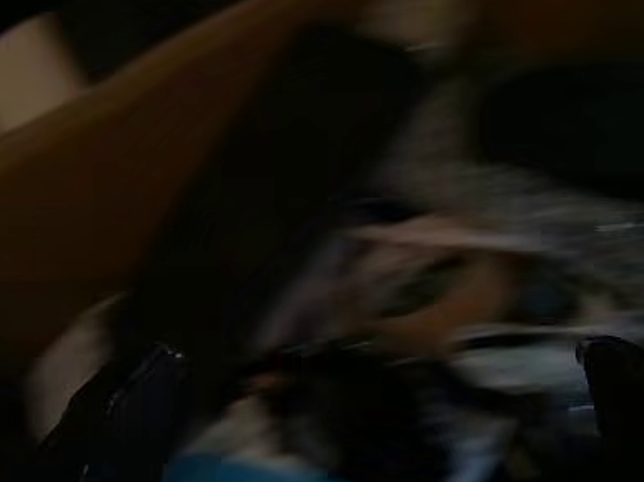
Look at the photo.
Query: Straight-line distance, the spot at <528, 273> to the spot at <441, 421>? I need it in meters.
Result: 0.08 m
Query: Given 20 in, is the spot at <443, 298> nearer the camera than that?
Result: yes
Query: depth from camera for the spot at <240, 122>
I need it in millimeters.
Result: 324 mm
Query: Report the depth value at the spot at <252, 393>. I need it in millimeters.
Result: 289 mm
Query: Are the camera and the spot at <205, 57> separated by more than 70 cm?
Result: no
